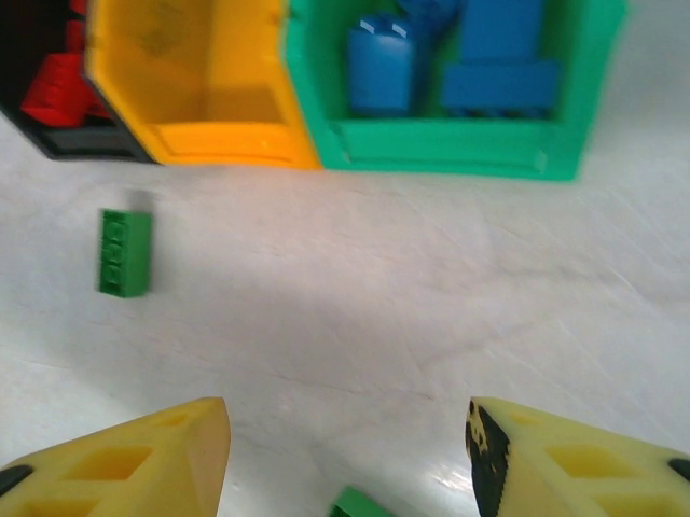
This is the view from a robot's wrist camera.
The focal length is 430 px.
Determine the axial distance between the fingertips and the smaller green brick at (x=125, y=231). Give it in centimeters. 21.6 cm.
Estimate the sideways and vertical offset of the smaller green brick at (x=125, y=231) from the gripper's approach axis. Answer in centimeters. 15.9 cm left, then 4.4 cm down.
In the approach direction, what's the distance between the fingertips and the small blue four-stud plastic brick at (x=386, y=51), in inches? 5.8 in.
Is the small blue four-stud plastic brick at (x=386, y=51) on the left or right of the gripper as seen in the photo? Right.
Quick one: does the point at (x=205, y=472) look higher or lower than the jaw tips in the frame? Lower.
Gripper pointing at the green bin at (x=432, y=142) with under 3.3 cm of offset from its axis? No.
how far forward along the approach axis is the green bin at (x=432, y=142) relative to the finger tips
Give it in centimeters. 12.5 cm.
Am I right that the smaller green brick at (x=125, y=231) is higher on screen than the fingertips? Yes.
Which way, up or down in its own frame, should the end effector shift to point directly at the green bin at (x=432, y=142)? Up.
